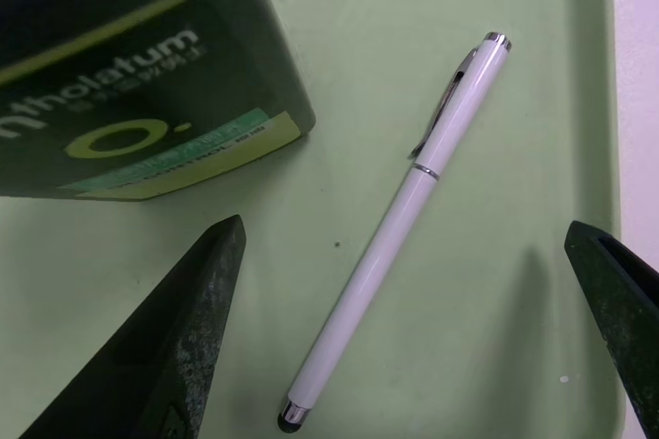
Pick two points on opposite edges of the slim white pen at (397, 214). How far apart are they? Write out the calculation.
Real size ≈ 14.2 cm
Edge pixels: (280, 427), (498, 33)
Size in the image = sqrt((498 - 280)^2 + (427 - 33)^2) = 450 px
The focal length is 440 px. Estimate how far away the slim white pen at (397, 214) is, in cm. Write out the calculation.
Depth = focal length * real size / size in the image = 440 * 14.2 / 450 = 13.9 cm
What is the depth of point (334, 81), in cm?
13.7
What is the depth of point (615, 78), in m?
0.14
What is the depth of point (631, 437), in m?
0.15
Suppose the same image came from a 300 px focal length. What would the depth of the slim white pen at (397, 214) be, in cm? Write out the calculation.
Depth = focal length * real size / size in the image = 300 * 14.2 / 450 = 9.5 cm
